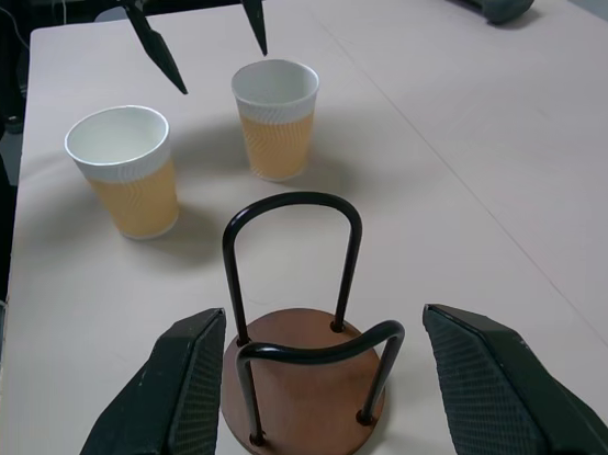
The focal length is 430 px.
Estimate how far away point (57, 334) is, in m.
0.303
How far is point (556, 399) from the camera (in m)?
0.064
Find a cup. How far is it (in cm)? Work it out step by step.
Position in the image: (116, 145)
Opposite edges: (101, 112), (174, 223)
Size in pixels = sqrt((174 - 101)^2 + (223 - 112)^2) = 133 px
True size: about 10.2 cm
Distance from the camera = focal length * true size / size in pixels = 430 * 10.2 / 133 = 33.0 cm
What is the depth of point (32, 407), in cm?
26.9
